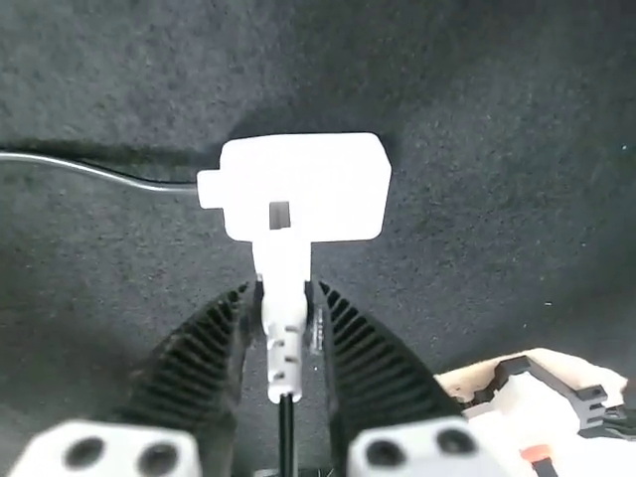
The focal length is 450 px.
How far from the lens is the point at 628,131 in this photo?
0.493 feet

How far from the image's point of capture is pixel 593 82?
13.8 centimetres

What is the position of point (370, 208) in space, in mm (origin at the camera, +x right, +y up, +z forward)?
(17, 7, 136)

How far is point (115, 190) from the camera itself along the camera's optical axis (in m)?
0.149

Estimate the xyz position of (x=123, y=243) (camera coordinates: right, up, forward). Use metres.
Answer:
(-0.068, -0.004, 0.163)

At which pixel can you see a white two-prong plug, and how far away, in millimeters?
[280,348], 120 millimeters

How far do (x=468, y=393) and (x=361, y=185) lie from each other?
0.169m

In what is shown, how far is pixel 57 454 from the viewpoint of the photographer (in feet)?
0.233

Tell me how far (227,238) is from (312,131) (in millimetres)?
52

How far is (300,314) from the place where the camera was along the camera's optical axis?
0.413 ft

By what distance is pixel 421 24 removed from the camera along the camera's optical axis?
0.122 metres

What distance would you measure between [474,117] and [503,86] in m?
0.012

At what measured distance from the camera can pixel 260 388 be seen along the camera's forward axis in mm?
227

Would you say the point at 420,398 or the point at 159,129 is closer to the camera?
the point at 420,398

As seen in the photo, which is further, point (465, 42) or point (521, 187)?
point (521, 187)

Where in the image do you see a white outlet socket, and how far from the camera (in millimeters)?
(303, 190), 131 millimeters

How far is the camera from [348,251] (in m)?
0.173

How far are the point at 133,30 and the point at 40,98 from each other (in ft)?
0.115
